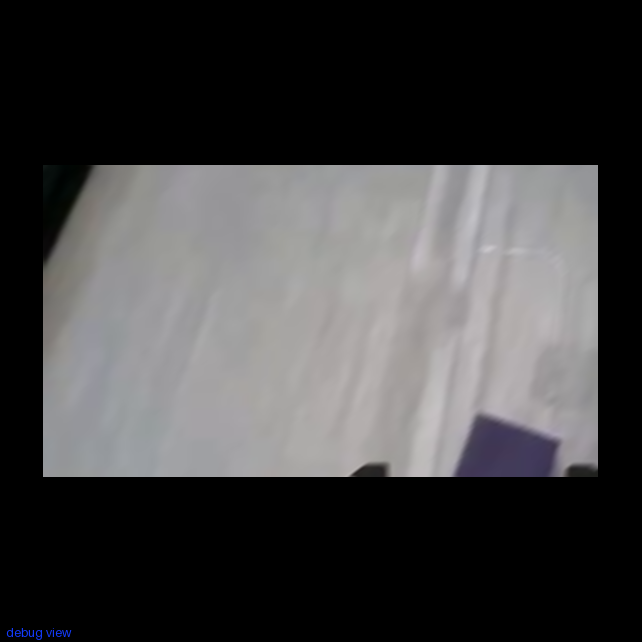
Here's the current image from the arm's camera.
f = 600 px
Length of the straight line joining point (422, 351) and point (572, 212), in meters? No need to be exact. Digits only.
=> 0.08
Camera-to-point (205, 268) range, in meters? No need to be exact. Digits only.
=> 0.25
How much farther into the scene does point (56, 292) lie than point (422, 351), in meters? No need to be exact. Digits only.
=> 0.06
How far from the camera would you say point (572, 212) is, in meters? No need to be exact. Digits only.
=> 0.22
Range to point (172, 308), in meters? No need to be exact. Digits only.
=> 0.25
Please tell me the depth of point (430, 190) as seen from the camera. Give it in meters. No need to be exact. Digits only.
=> 0.24
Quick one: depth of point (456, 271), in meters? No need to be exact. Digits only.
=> 0.22
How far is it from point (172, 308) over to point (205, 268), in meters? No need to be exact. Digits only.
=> 0.02
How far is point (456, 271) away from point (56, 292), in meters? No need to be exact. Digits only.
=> 0.16
